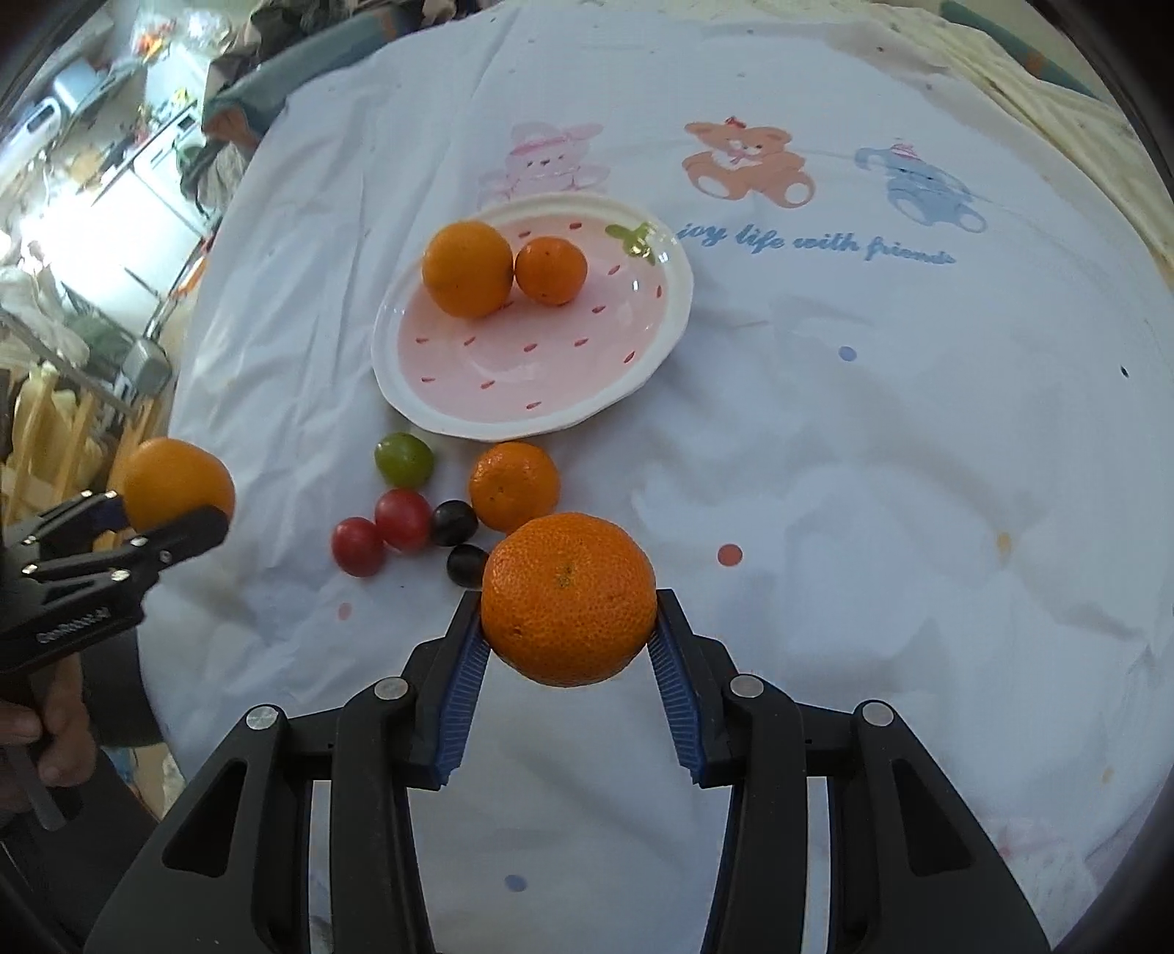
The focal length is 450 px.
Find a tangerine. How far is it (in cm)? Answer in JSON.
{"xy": [569, 588], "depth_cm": 10.2}
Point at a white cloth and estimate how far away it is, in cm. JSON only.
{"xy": [935, 465], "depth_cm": 17.5}
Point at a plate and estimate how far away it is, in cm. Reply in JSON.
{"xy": [527, 369], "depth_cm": 25.9}
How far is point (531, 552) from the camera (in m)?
0.109
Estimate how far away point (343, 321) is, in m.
0.291
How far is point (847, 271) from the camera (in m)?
0.223
